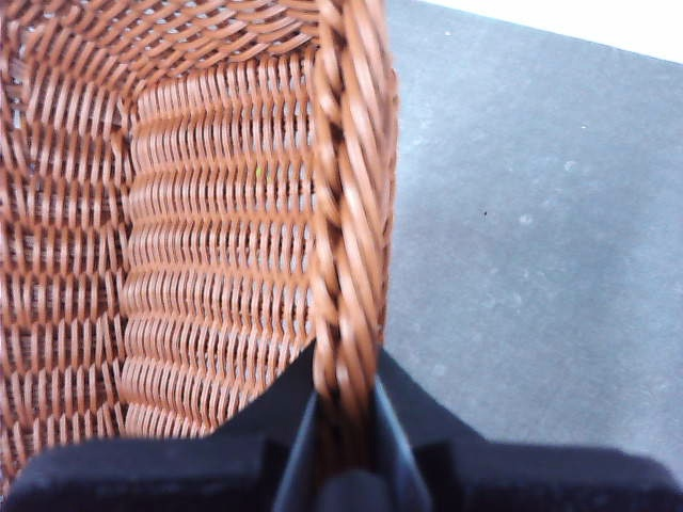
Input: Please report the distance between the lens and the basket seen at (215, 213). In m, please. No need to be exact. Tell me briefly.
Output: The basket seen at (215, 213) sits 0.21 m from the camera.
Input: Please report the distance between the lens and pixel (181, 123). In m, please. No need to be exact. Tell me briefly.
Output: Pixel (181, 123) sits 0.23 m from the camera.
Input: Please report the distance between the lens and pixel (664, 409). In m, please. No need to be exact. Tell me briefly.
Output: Pixel (664, 409) sits 0.40 m from the camera.
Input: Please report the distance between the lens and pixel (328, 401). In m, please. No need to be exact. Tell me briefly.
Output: Pixel (328, 401) sits 0.10 m from the camera.
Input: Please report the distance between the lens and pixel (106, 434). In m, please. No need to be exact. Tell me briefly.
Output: Pixel (106, 434) sits 0.24 m from the camera.
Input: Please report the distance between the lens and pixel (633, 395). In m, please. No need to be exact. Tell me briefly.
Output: Pixel (633, 395) sits 0.41 m from the camera.
